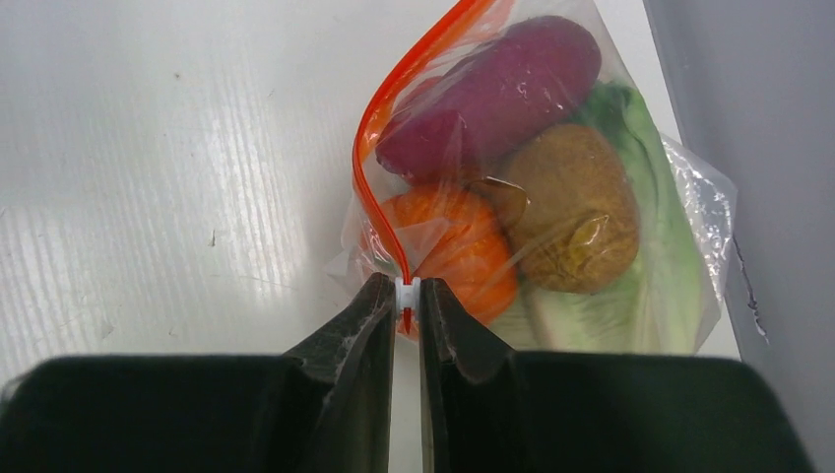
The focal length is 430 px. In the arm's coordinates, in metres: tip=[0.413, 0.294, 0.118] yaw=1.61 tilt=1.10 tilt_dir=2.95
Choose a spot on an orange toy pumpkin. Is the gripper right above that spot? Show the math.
Orange toy pumpkin: pixel (439, 214)
Spot straight below the gripper: (407, 286)
Offset right in the image ≈ 0.009 m
Offset up in the image ≈ 0.026 m
Image right, in the arm's axes = (cos(yaw), sin(yaw)) = (cos(1.61), sin(1.61)) = (-0.039, 0.999)
Image up, in the arm's axes = (-sin(yaw), cos(yaw)) = (-0.999, -0.039)
Move = offset right × image right + offset up × image up = 0.009 × (-0.039, 0.999) + 0.026 × (-0.999, -0.039) = (-0.026, 0.008) m
New position = tip + move = (0.413, 0.294) + (-0.026, 0.008) = (0.387, 0.302) m
Length of the move = √((-0.026)² + 0.008²) = 0.027 m
Lined up (within 0.02 m)? 0.027 ≥ 0.02, so no
